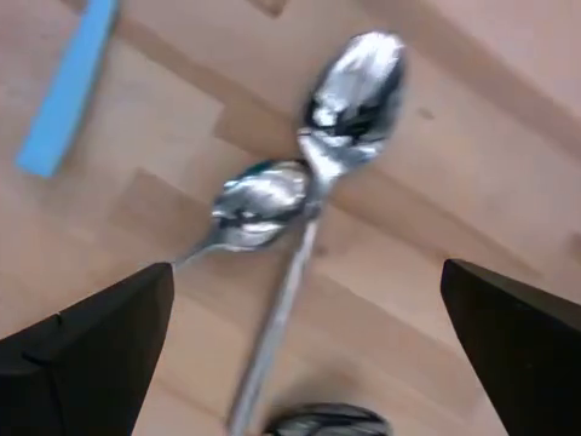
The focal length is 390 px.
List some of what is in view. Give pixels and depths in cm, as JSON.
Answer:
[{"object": "wooden table", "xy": [476, 182], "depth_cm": 19.5}, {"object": "blue-handled spoon", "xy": [70, 84], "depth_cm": 15.8}]

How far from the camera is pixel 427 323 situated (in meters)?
0.21

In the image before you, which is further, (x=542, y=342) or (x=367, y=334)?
(x=367, y=334)

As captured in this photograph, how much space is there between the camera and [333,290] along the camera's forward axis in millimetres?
197

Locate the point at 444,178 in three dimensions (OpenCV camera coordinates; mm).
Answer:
(75, -19, 193)

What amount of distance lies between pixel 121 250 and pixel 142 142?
0.05 metres

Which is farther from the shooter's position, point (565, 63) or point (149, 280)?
point (565, 63)

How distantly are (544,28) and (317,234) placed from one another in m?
0.14

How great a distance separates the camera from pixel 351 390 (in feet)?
0.69

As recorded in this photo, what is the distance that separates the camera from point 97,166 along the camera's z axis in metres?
0.17

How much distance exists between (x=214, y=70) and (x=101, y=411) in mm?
143

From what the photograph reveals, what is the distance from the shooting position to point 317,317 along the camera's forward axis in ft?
0.65

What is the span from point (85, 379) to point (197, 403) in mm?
152

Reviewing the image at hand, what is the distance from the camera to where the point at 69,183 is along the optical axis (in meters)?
0.17

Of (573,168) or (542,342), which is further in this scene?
(573,168)

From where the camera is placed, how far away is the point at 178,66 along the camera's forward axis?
17.0 cm

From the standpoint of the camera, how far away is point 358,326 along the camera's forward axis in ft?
0.66

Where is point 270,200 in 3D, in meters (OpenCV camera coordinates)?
(-0.009, -0.008, 0.179)
